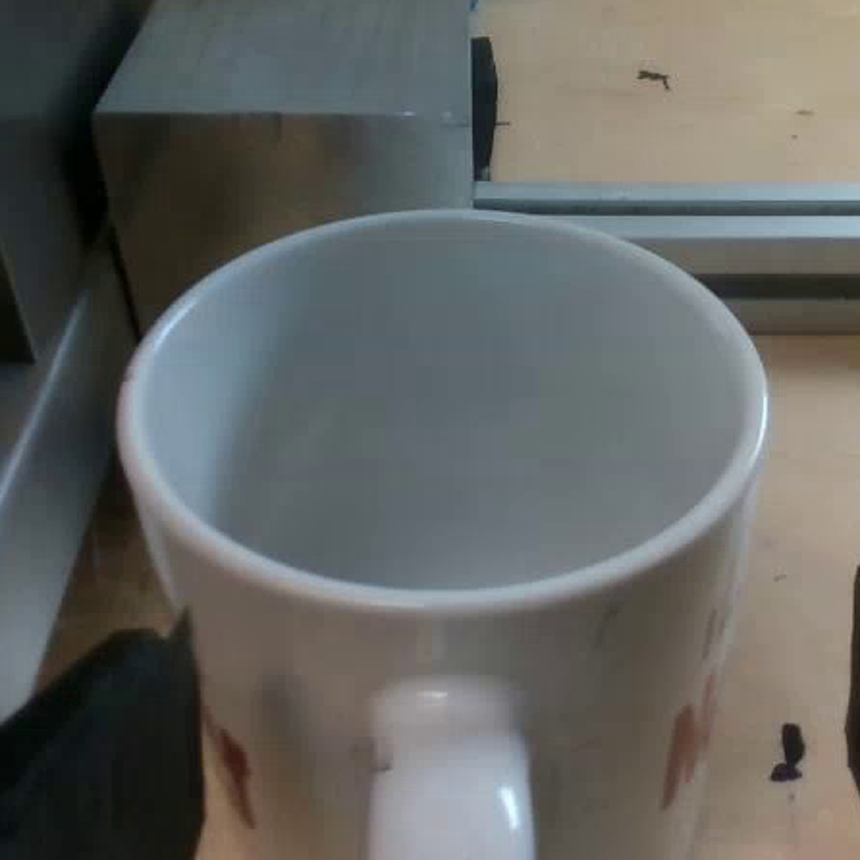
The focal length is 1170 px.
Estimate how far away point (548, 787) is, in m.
0.141
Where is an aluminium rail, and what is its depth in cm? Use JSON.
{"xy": [787, 226], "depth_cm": 30.3}
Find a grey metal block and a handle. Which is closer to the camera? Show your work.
Grey metal block: at (288, 108), depth ≈ 23.7 cm
Handle: at (438, 764), depth ≈ 12.0 cm
Compare the depths: 12.0 < 23.7
Closer to the camera: handle
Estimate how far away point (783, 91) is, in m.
0.436
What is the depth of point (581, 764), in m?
0.142
